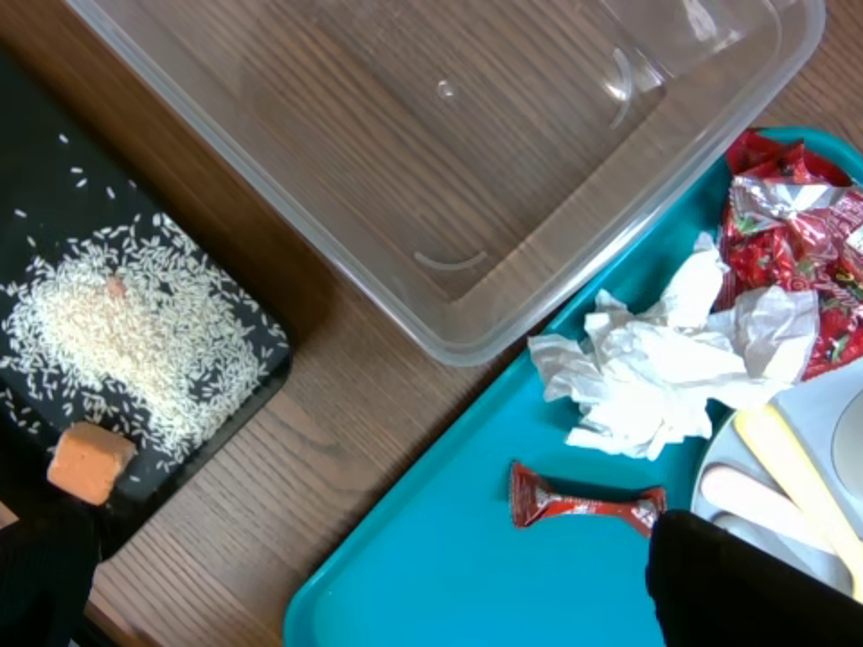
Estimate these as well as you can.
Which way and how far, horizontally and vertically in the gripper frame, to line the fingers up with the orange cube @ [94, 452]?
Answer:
Left by 6.2 in and down by 5.4 in
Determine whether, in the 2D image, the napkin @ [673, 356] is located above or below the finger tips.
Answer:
Above
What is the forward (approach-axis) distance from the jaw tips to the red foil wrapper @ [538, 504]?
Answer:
Roughly 6.4 in
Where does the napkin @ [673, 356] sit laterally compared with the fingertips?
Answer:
Right by 5.5 in
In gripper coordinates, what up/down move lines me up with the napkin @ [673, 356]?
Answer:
Down by 2.3 in
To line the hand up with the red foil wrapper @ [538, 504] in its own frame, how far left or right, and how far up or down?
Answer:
Right by 3.4 in and down by 5.8 in
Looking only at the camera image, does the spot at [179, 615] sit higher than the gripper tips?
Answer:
No
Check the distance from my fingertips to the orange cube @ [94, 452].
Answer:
Roughly 11.2 in
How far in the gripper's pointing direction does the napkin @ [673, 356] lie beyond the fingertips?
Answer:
Roughly 6.5 in
